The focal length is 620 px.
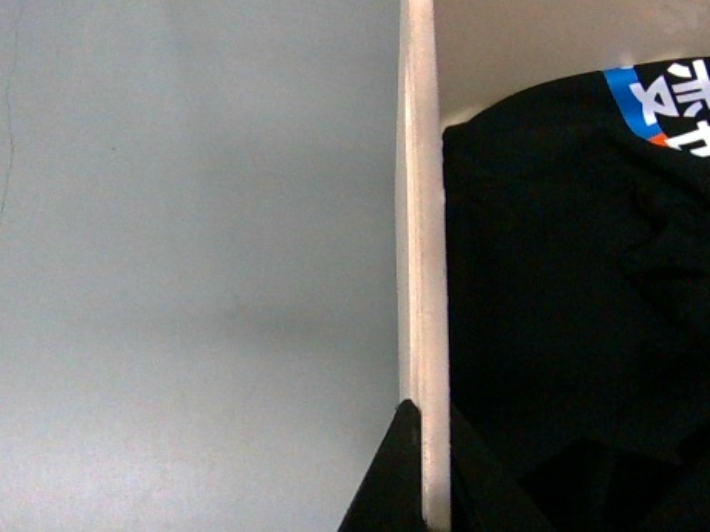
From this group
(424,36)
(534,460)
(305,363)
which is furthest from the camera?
(305,363)

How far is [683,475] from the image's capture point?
21.5cm

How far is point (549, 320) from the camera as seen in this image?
23.6 cm

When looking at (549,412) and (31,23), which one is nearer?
(549,412)

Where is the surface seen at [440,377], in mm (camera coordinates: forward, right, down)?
(79, 11, 15)

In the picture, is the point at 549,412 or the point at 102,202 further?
the point at 102,202

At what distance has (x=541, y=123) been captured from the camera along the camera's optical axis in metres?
0.26

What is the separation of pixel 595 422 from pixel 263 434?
153 millimetres

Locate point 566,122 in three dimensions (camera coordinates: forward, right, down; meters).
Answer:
(0.258, 0.088, -0.060)

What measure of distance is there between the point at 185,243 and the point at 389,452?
0.25 m

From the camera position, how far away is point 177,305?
30.7 cm

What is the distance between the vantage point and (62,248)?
0.31 meters

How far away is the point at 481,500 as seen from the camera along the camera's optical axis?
0.07 metres

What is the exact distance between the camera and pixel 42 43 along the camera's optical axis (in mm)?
330

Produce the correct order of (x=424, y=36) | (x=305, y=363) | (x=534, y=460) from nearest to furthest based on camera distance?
(x=424, y=36) < (x=534, y=460) < (x=305, y=363)

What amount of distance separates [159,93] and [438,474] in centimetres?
29.5

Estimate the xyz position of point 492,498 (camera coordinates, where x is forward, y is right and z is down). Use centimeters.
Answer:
(7.3, 1.7, 2.8)

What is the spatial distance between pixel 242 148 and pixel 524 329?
170 millimetres

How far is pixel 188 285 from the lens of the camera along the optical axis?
1.011 ft

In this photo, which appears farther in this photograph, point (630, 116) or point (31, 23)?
point (31, 23)

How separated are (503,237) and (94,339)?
204mm

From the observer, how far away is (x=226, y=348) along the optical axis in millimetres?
302

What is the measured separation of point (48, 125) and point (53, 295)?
3.51 inches
